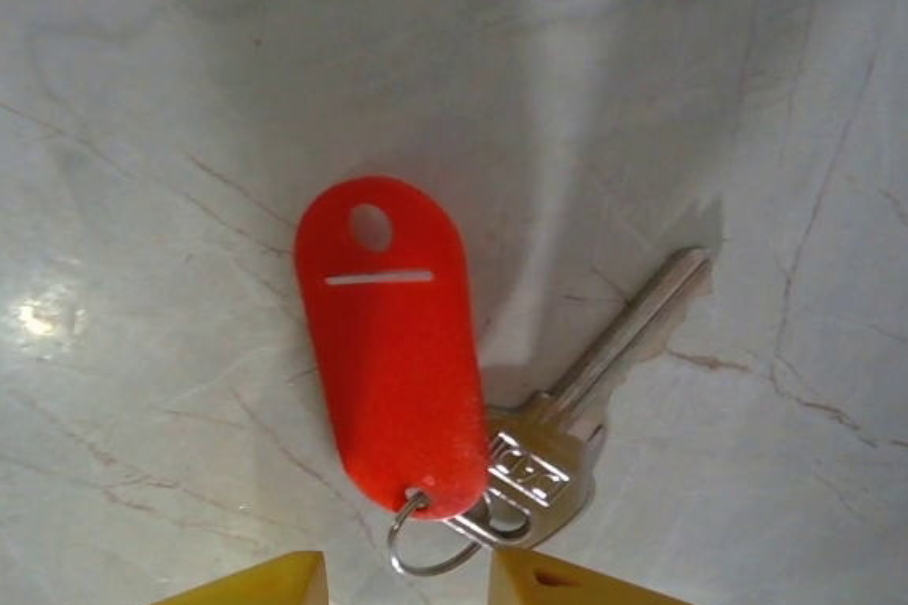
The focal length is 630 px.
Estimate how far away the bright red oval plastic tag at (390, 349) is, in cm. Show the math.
Real size ≈ 2.0 cm
Opposite edges: (318, 362), (471, 336)
Size in pixels = √((471 - 318)² + (362 - 336)²) = 155 px
Depth = focal length · real size / size in pixels = 630 · 2.0 / 155 = 8.1 cm
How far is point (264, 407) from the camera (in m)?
0.089
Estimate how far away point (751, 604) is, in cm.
10.9
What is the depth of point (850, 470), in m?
0.099
